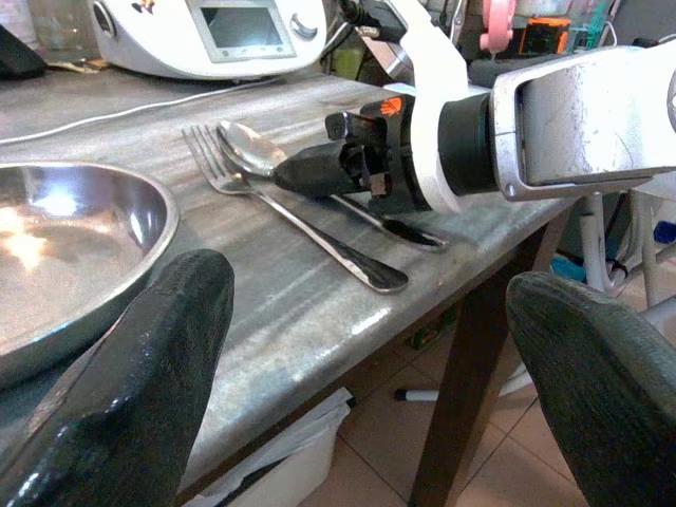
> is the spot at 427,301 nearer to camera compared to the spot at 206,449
No
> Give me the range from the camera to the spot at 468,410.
59.0 cm
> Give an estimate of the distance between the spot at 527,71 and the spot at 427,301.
11.0 cm
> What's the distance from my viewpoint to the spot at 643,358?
6.4 cm
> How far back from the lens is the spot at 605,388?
6.8 cm
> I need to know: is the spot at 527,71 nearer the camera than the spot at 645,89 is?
No
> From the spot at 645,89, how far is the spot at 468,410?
52.3 cm
